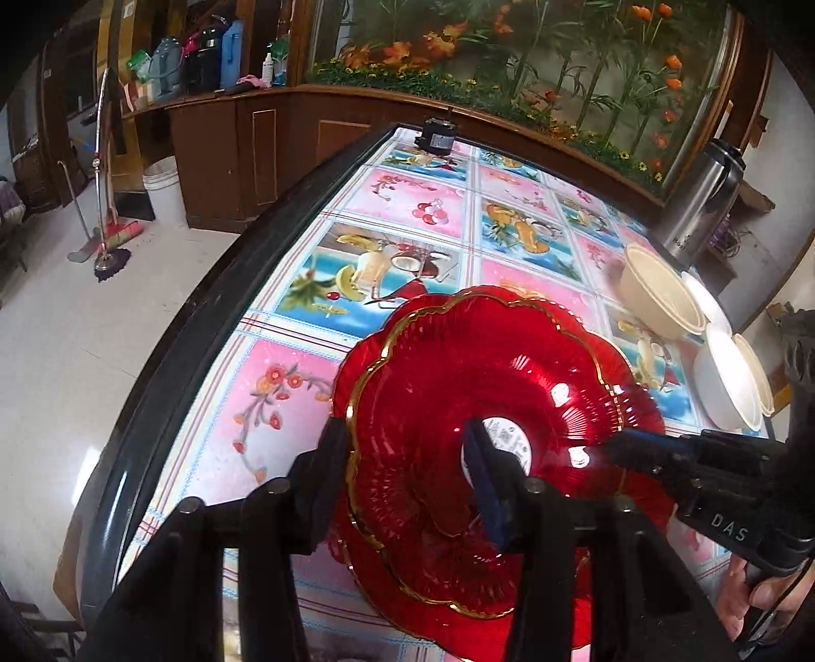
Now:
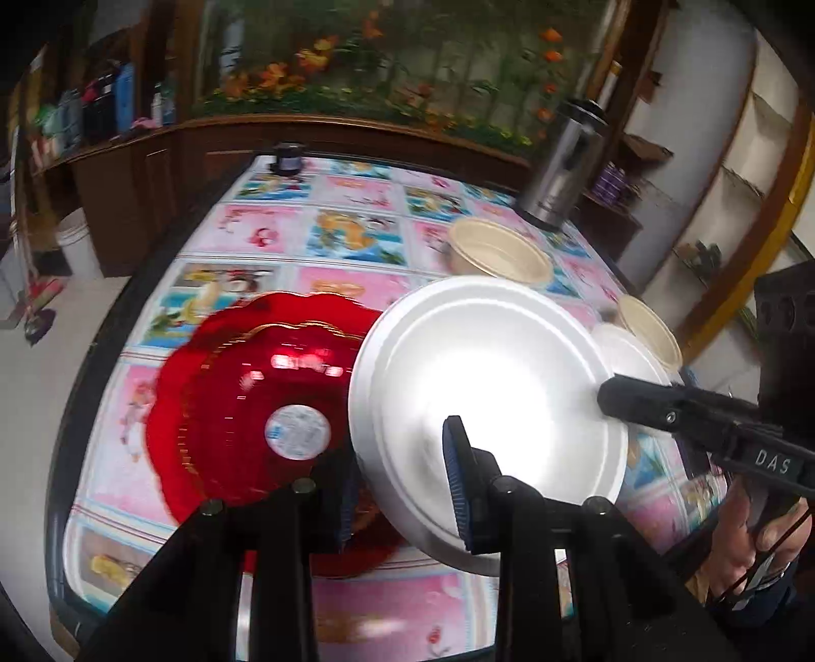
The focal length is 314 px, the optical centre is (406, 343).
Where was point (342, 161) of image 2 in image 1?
[487, 151]
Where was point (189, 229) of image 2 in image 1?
[333, 186]
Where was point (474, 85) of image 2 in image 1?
[598, 100]
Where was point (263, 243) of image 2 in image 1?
[430, 221]
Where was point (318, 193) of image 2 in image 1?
[475, 180]
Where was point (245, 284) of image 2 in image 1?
[418, 264]
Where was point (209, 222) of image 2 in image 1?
[357, 182]
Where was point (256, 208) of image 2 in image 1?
[412, 180]
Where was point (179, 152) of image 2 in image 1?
[288, 114]
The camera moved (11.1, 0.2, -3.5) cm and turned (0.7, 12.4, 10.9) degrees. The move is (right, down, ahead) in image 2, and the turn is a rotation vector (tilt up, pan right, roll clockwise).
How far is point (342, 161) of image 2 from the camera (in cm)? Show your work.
Same point in image 1: (487, 151)
Lens distortion: too large to triangulate
Depth ≈ 58.3 cm
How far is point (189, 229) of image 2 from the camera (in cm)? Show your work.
Same point in image 1: (333, 186)
Lens distortion: too large to triangulate
Depth ≈ 33.2 cm
